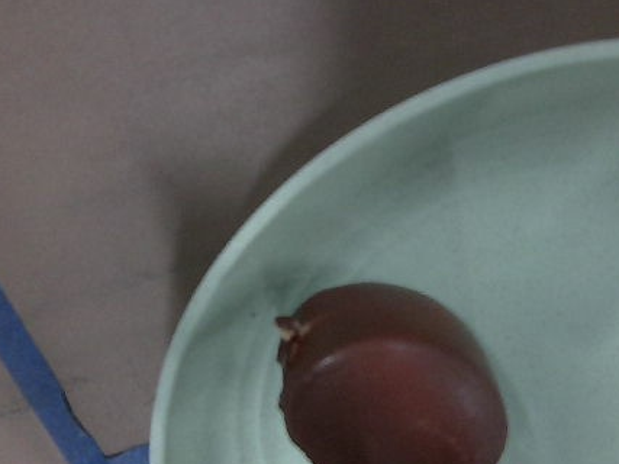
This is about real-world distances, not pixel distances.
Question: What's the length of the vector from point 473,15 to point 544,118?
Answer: approx. 2.6cm

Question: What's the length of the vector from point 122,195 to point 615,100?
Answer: approx. 10.6cm

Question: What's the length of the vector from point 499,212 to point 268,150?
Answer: approx. 5.3cm

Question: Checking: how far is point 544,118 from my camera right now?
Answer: approx. 13.3cm

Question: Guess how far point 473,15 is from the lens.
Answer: approx. 13.6cm

